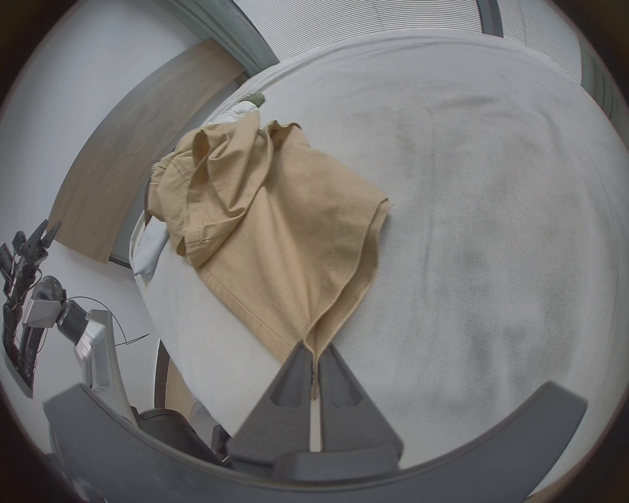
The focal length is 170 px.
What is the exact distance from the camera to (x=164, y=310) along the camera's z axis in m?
0.209

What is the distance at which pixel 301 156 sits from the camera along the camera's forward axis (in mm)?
141

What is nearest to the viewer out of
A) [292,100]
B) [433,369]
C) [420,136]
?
[433,369]

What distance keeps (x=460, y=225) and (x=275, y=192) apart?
0.490 ft

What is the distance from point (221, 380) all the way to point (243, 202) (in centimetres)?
17.2

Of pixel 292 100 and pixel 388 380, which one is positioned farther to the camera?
pixel 292 100

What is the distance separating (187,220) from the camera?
0.506 ft

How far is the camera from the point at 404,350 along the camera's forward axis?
78 millimetres

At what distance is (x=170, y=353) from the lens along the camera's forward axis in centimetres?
17.7

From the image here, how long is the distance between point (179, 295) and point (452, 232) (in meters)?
0.300

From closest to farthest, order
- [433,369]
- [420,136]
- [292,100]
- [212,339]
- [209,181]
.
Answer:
[433,369]
[420,136]
[212,339]
[209,181]
[292,100]

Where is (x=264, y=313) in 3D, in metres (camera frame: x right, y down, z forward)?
(-0.036, 0.045, 0.116)

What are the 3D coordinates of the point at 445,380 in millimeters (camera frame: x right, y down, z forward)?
(70, 68, 62)

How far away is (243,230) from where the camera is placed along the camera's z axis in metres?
0.152

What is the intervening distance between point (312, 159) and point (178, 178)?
19.2 cm

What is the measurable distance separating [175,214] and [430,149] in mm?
292

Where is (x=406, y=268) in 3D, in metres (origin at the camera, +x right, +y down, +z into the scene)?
(0.055, 0.009, 0.093)

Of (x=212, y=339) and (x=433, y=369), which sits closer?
(x=433, y=369)

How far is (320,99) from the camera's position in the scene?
21.2 centimetres

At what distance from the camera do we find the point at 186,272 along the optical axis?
0.661 feet

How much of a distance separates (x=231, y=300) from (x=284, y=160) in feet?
0.451

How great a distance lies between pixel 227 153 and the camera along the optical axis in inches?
5.72
